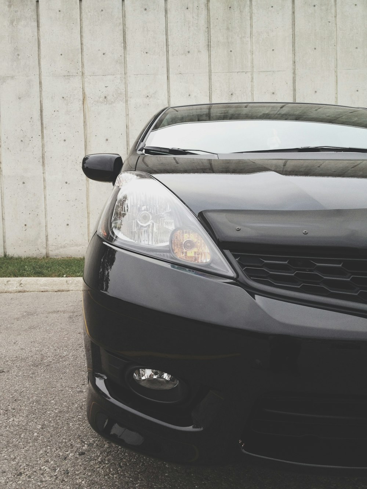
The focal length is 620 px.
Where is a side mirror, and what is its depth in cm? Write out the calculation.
Pixel: (102, 167)
Edge pixels: (82, 167), (122, 167)
Apparent span = 122 - 82 = 40 px
Actual span ≈ 19.6 cm
Distance = focal length × actual span / apparent span = 620 × 19.6 / 40 = 303.8 cm
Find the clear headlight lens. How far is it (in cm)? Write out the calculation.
Pixel: (158, 224)
Edge pixels: (111, 196), (233, 272)
Apparent span = √((233 - 111)² + (272 - 196)²) = 144 px
Actual span ≈ 48.1 cm
Distance = focal length × actual span / apparent span = 620 × 48.1 / 144 = 207.1 cm
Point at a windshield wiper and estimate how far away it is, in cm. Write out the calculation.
Pixel: (171, 151)
Edge pixels: (140, 150), (215, 153)
Apparent span = √((215 - 140)² + (153 - 150)²) = 75 px
Actual span ≈ 32.1 cm
Distance = focal length × actual span / apparent span = 620 × 32.1 / 75 = 265.4 cm
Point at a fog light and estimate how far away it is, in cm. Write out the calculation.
Pixel: (155, 385)
Edge pixels: (124, 374), (187, 396)
Apparent span = √((187 - 124)² + (396 - 374)²) = 67 px
Actual span ≈ 20.6 cm
Distance = focal length × actual span / apparent span = 620 × 20.6 / 67 = 190.6 cm
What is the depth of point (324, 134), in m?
2.98
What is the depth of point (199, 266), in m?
1.95
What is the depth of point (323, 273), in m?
1.90
